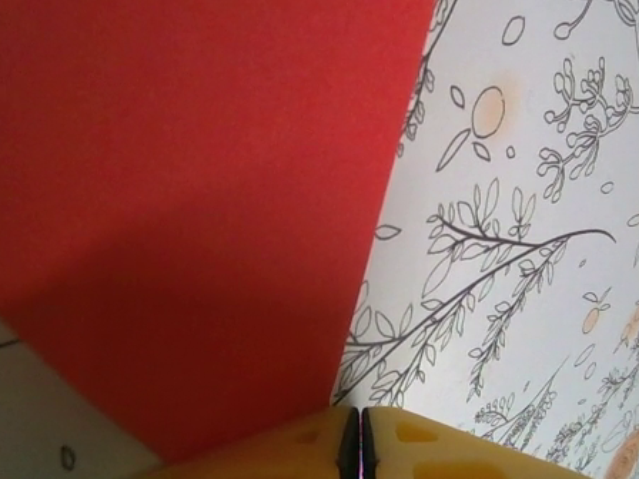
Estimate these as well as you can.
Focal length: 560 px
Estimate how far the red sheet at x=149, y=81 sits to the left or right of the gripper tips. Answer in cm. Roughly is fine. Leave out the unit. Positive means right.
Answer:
-2
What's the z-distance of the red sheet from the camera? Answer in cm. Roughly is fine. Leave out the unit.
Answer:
5
